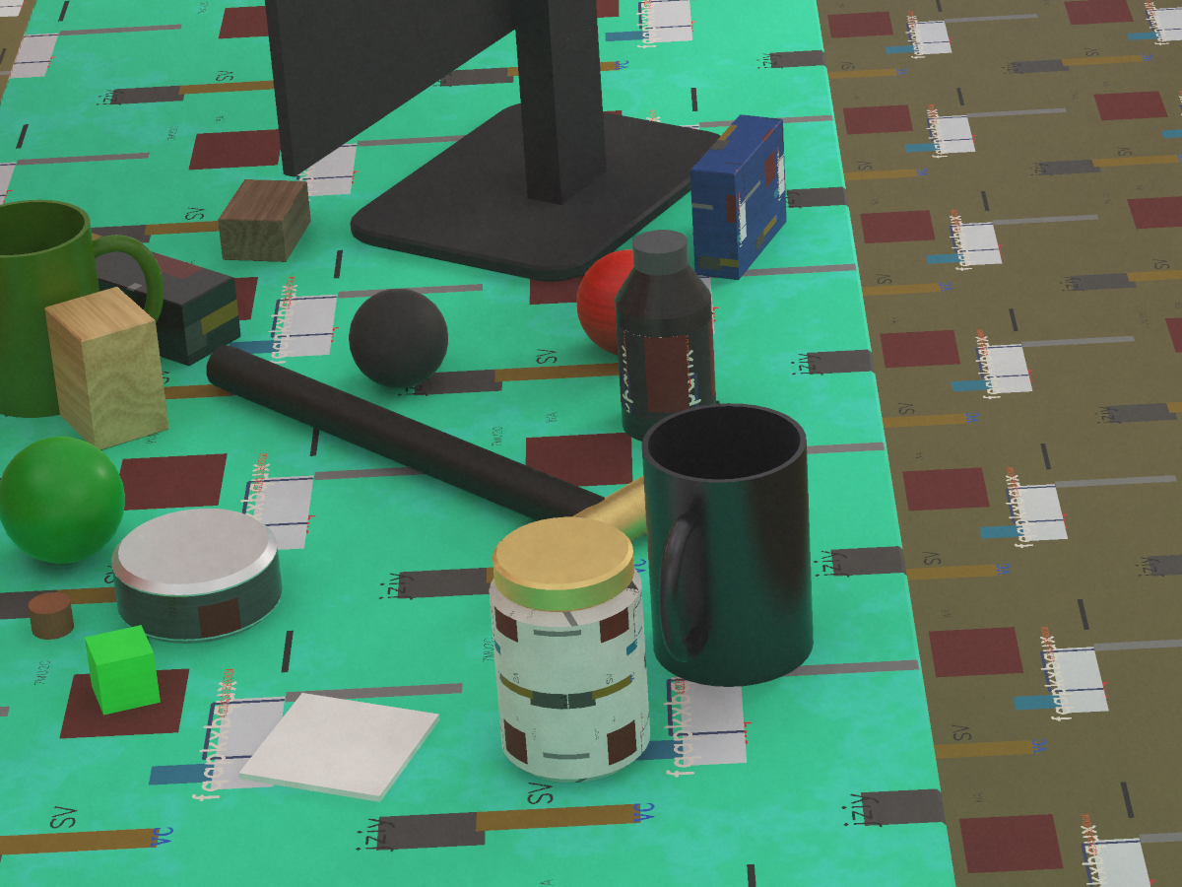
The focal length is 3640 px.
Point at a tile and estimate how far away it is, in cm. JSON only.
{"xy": [340, 747], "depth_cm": 174.5}
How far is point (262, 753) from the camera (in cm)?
174.4
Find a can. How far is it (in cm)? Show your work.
Location: (197, 576)
Opposite edges: (114, 586), (279, 565)
Size in pixels = √((279 − 114)² + (586 − 565)²) = 166 px
Real size ≈ 8.4 cm
Distance = focal length × real size / size in pixels = 3640 × 8.4 / 166 = 184.2 cm
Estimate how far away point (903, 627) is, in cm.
181.8
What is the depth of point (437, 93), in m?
2.454
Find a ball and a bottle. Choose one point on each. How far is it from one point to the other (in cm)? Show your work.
Ball: at (398, 338), depth ≈ 204.2 cm
Bottle: at (663, 334), depth ≈ 196.7 cm
Offset in the image plane ≈ 14.7 cm
Depth offset = 204.2 − 196.7 = 7.5 cm
Distance = √(offset in the image plane² + depth offset²) = √(14.7² + 7.5²) = 16.5 cm
